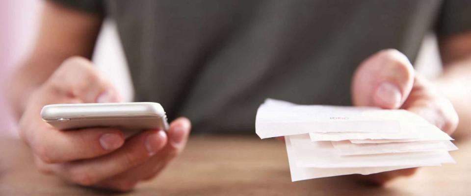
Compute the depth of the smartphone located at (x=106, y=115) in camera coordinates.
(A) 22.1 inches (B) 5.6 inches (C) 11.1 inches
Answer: C
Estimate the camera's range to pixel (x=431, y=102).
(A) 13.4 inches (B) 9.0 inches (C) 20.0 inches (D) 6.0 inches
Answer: A
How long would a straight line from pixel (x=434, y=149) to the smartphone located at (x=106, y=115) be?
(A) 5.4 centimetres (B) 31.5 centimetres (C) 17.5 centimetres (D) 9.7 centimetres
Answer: C
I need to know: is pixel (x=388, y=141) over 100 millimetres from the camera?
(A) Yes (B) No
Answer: A
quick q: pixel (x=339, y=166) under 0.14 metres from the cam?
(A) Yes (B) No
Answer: B
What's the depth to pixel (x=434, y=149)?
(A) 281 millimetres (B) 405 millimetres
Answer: A
